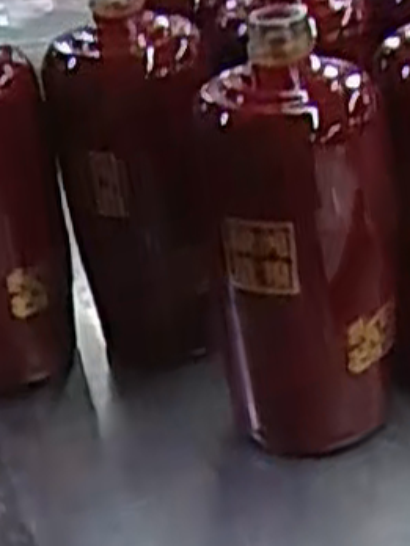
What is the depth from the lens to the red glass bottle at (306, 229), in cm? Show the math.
Opposite edges: (281, 3), (322, 455)
Physical size across the view ≈ 20.6 cm
Size in pixels = sqrt((322 - 281)^2 + (455 - 3)^2) = 454 px
Focal length ≈ 1180 px
Distance from the camera = focal length * physical size / size in pixels = 1180 * 20.6 / 454 = 53.5 cm
